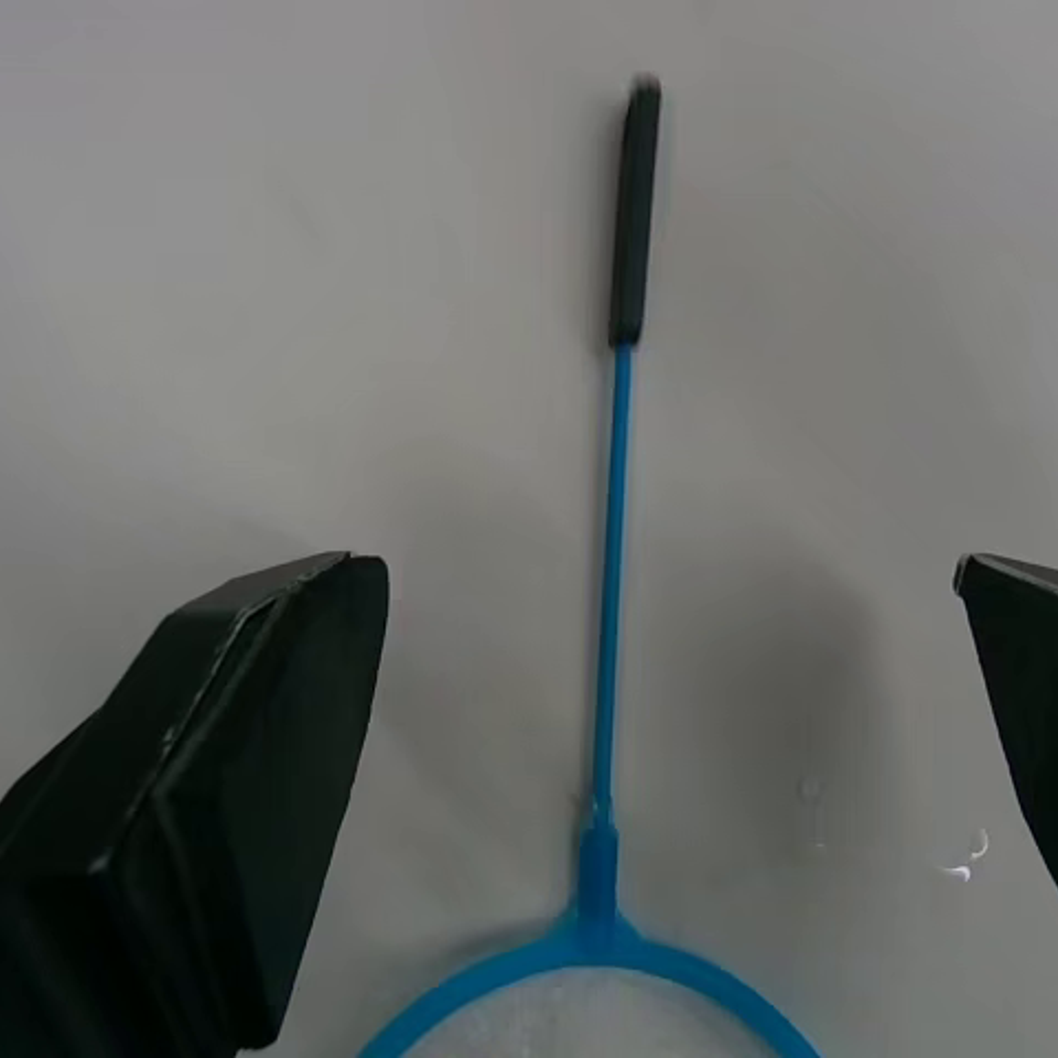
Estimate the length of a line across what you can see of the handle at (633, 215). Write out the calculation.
Real size ~ 3.8 cm
Opposite edges: (623, 345), (644, 77)
Size in the image = sqrt((644 - 623)**2 + (345 - 77)**2) = 269 px
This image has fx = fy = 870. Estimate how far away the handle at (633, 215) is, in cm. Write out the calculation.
Distance from the camera = focal length * real size / size in the image = 870 * 3.8 / 269 = 12.3 cm
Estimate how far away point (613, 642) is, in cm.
11.2
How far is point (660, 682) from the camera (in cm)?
11.2
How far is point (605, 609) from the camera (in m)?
0.113
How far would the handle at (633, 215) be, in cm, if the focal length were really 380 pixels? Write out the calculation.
Distance from the camera = focal length * real size / size in the image = 380 * 3.8 / 269 = 5.4 cm
